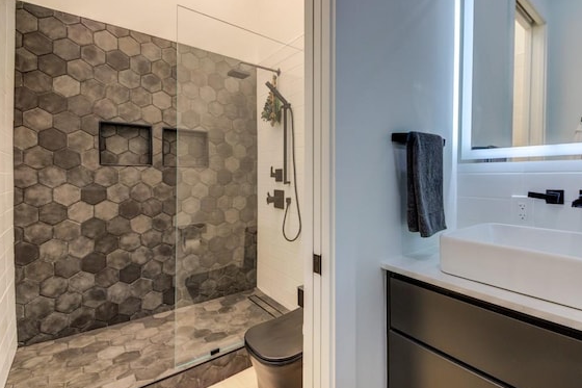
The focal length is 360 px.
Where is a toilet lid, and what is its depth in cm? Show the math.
Location: (278, 339)
Edges: (249, 352), (301, 328)
Size in the image = √((301 - 249)² + (352 - 328)²) = 57 px
True size ≈ 36.0 cm
Distance = focal length · true size / size in the image = 360 · 36.0 / 57 = 227.4 cm
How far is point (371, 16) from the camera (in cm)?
183.6
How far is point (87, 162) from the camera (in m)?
3.17
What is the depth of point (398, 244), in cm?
202.5
